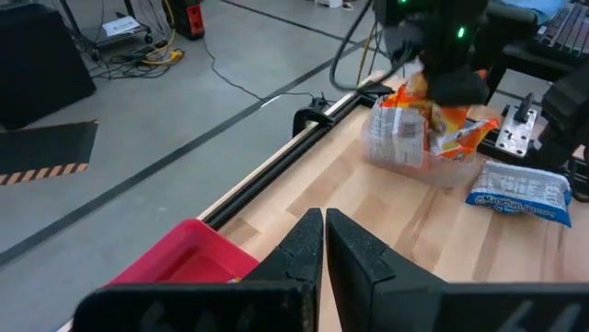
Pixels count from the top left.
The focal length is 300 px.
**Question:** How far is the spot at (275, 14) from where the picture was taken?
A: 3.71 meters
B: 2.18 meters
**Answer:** A

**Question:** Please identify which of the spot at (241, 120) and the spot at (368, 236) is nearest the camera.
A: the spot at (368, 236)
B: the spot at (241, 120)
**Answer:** A

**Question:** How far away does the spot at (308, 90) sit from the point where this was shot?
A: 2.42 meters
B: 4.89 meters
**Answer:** A

